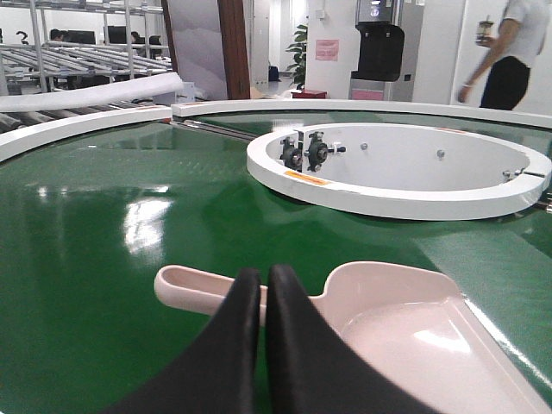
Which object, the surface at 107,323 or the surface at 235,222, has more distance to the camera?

surface at 235,222

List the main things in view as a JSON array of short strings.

["green surface", "pale pink object", "white container", "dark gripper", "person"]

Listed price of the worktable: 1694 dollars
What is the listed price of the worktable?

1694 dollars

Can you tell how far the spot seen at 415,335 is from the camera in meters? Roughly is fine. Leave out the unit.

0.38

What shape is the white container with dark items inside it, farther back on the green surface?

It is rounded, roughly like an oval.

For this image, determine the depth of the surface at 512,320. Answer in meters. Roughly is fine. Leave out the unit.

0.41

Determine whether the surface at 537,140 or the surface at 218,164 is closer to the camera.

surface at 218,164

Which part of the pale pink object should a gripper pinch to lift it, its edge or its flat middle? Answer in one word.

Edge

